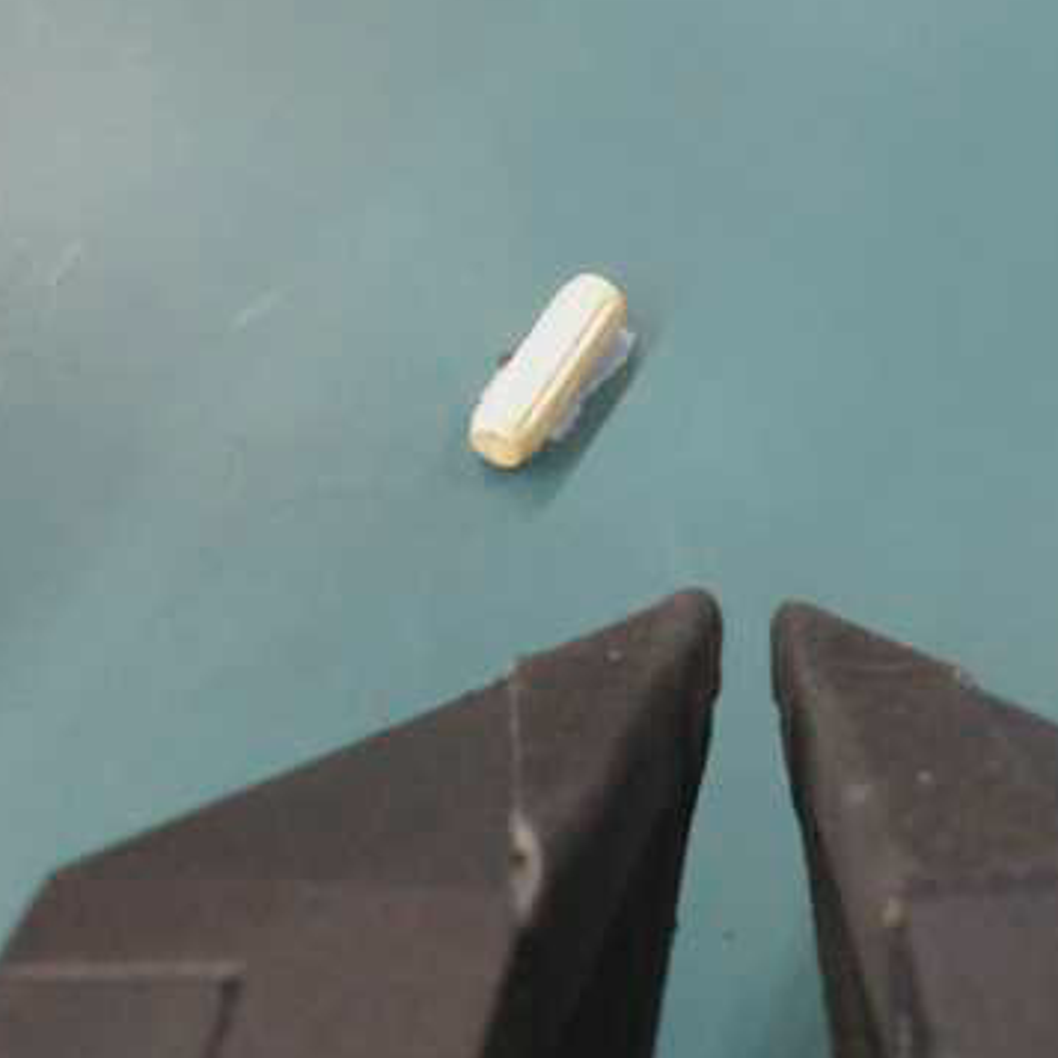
how long is the rod
24 mm
Please report the distance between the lens and the rod.
200 mm
